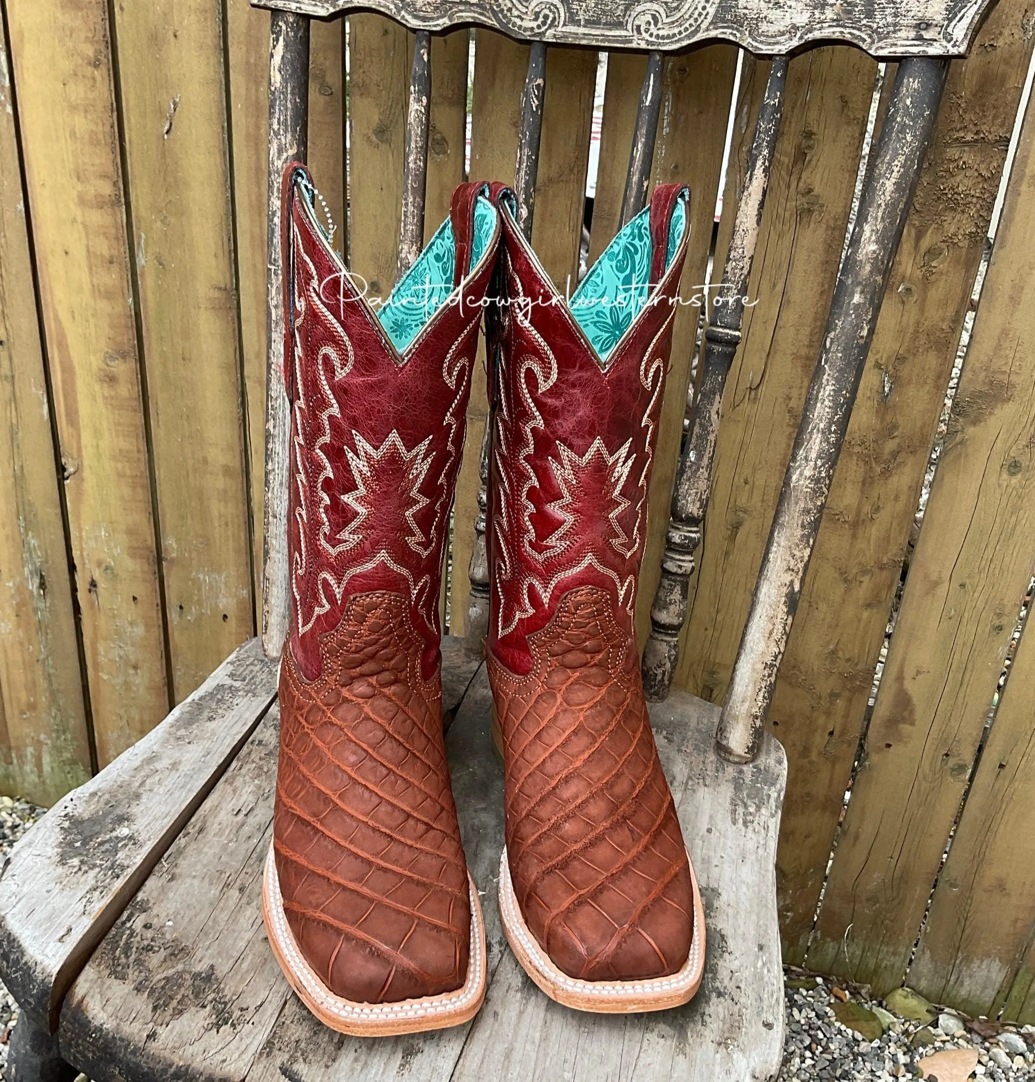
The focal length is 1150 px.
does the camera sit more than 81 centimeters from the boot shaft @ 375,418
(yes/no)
No

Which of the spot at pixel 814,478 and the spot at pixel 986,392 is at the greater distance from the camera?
spot at pixel 986,392

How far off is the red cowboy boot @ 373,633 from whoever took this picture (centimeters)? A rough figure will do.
52

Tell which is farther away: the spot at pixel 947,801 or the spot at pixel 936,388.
spot at pixel 947,801

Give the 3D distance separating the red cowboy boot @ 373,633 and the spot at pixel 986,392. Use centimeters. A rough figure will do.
38

